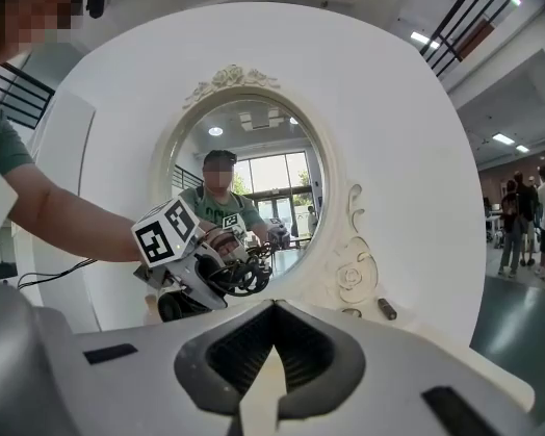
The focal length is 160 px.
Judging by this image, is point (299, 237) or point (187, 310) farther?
point (299, 237)

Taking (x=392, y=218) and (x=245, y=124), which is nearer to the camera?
(x=392, y=218)

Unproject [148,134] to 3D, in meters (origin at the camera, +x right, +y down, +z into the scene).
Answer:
(-0.442, -0.303, 0.440)

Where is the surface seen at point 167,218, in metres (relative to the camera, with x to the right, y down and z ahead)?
(-0.140, -0.001, 0.188)

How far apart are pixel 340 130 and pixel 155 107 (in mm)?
654

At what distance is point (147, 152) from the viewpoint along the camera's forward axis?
43.6 centimetres

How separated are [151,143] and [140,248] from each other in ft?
1.496

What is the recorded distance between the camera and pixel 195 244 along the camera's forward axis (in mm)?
251

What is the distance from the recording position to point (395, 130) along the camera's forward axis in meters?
0.386

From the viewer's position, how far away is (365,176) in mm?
373

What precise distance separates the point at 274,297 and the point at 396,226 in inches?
15.06

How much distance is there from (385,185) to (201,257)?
1.566ft

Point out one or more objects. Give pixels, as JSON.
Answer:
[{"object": "black hair dryer", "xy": [176, 305]}, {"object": "oval mirror", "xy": [248, 171]}, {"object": "coiled cord", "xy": [248, 273]}, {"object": "white table", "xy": [445, 342]}]

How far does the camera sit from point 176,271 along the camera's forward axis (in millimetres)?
203

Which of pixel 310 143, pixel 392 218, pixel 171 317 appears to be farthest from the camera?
pixel 310 143

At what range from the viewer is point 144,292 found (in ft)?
1.366

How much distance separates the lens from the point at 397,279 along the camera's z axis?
352 millimetres

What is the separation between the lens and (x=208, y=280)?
25.3cm
